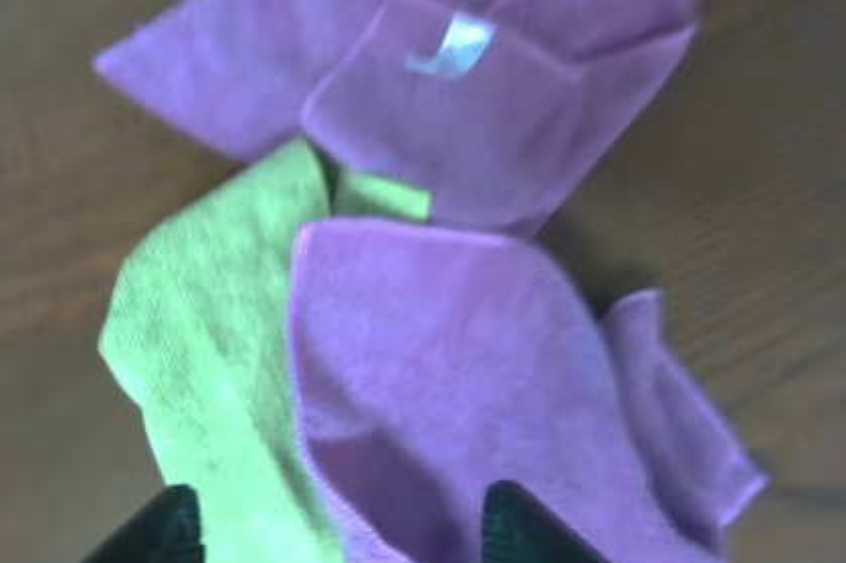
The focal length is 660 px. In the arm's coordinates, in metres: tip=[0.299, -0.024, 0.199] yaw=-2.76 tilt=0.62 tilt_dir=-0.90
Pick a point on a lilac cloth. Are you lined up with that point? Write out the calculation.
Lilac cloth: at (471, 386)
Where the gripper would land, going straight down: (419, 446)
Gap right in the picture ≈ 0.021 m
Gap up in the picture ≈ 0.024 m
Picture right, in the arm's axes = (cos(yaw), sin(yaw)) = (cos(-2.76), sin(-2.76)) = (-0.928, -0.372)
Picture up, in the arm's axes = (-sin(yaw), cos(yaw)) = (0.372, -0.928)
Move = gap right × picture right + gap up × picture up = 0.021 × (-0.928, -0.372) + 0.024 × (0.372, -0.928) = (-0.011, -0.030) m
Target = tip + move = (0.299, -0.024) + (-0.011, -0.030) = (0.288, -0.054) m
Length of the move = √((-0.011)² + (-0.030)²) = 0.032 m
Lined up (within 0.02 m)? 0.032 ≥ 0.02, so no
